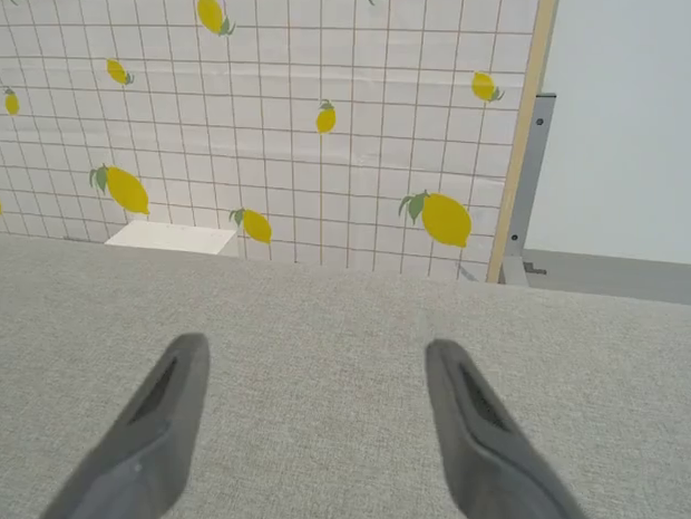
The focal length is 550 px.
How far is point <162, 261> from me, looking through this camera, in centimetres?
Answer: About 45.6 centimetres.
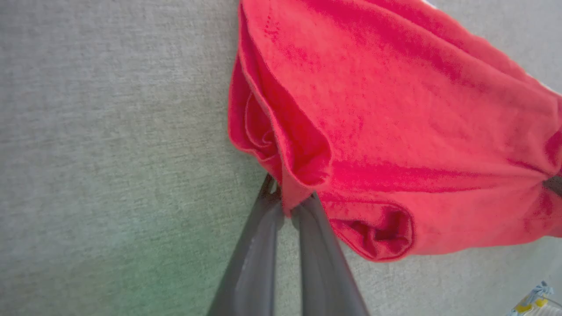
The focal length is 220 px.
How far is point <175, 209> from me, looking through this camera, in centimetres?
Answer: About 9.3 centimetres.
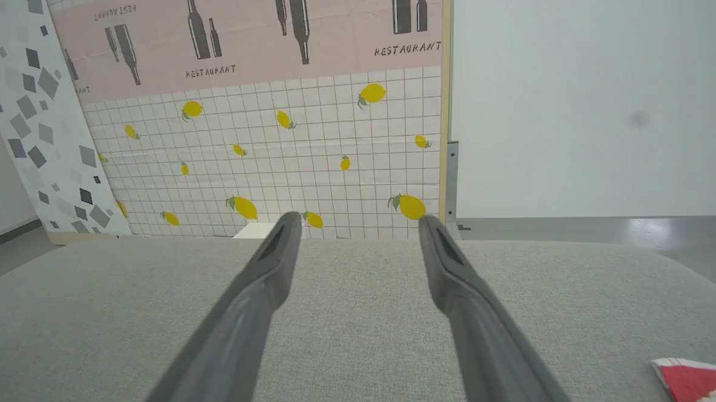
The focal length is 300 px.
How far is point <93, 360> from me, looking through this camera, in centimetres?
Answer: About 27.9 centimetres.
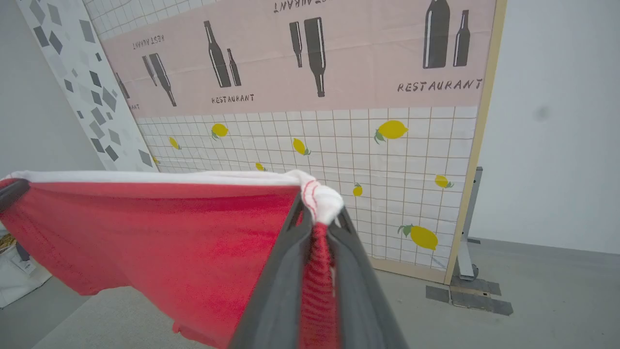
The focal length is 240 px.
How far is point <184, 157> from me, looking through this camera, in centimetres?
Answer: About 100.9 centimetres.
